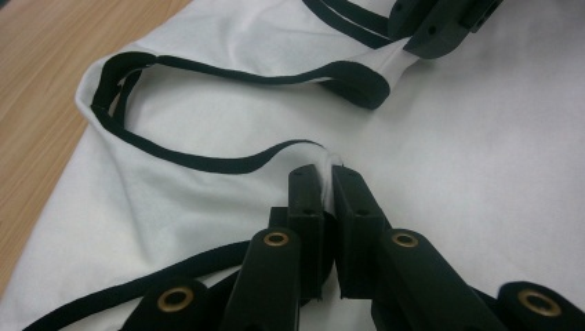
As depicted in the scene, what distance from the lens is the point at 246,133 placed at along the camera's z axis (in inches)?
5.83

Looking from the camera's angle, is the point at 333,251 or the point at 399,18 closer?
the point at 333,251

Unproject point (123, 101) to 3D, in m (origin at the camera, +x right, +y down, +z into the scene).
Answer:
(-0.102, -0.039, 0.181)

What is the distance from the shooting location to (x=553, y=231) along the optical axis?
0.105 m

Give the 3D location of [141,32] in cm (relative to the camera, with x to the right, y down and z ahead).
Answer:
(-11.2, -9.9, 22.1)

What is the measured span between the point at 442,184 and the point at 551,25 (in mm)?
103

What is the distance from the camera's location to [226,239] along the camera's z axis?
11.0 centimetres

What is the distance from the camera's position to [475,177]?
11.9cm

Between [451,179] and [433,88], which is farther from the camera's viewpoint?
[433,88]

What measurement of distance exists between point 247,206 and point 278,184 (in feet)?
0.048

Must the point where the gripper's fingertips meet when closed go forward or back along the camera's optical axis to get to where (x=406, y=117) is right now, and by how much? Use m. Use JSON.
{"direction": "forward", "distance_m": 0.023}

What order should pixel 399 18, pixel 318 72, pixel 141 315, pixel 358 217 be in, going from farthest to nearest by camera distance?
pixel 318 72 → pixel 399 18 → pixel 358 217 → pixel 141 315

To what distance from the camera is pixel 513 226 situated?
0.355ft

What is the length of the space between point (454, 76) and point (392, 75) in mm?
43

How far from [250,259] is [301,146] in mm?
72

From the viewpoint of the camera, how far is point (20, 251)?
147 millimetres

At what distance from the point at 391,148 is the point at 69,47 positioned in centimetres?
25.3

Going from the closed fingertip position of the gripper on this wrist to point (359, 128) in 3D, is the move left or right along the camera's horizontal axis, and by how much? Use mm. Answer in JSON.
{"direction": "right", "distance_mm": 20}

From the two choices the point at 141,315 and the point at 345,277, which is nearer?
the point at 141,315

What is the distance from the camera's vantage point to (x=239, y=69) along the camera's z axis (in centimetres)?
17.1

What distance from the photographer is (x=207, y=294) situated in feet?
0.189

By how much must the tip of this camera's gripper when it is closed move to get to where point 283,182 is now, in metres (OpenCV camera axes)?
(-0.013, -0.001, 0.006)

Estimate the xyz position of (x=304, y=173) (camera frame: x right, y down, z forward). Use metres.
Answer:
(0.004, 0.002, 0.103)

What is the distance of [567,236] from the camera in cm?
10.4

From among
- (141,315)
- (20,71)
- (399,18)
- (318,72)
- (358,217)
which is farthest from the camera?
(20,71)

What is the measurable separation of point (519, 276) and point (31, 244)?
19.2 cm

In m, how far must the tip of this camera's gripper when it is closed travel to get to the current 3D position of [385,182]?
0.029
